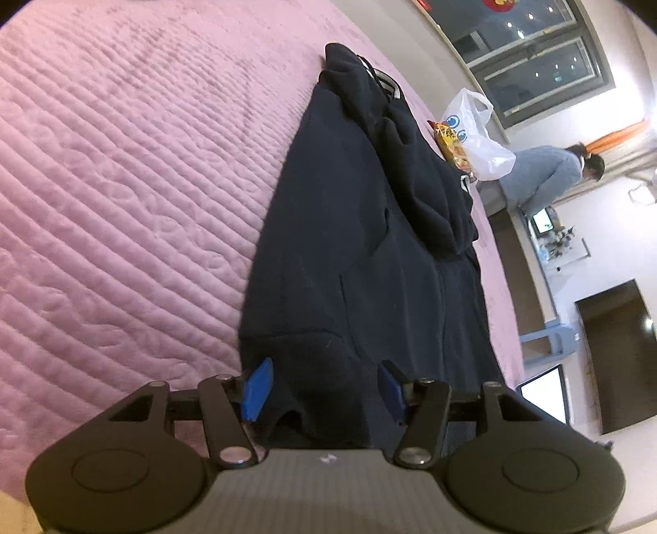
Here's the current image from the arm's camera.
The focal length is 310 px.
Question: Please determine how far apart the point at (332, 286) and the pink quilted bedspread @ (122, 184) are. Report lengths in cm. Roughly is fine. Write absent for anything that's not in the picture.
Answer: That's roughly 15cm.

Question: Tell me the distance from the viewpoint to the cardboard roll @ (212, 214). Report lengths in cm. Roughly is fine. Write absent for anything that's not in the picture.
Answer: absent

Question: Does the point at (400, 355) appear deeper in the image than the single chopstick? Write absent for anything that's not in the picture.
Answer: absent

Question: At what distance from the camera does the white plastic bag appear in cm? Roughly is fine. Write absent for anything that's not in the picture.
Answer: Somewhere near 115cm.

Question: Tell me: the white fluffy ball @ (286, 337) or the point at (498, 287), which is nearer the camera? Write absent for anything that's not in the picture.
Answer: absent

Question: Give the pixel coordinates of a dark navy garment. Write absent for anything that's not in the picture.
Answer: (361, 246)

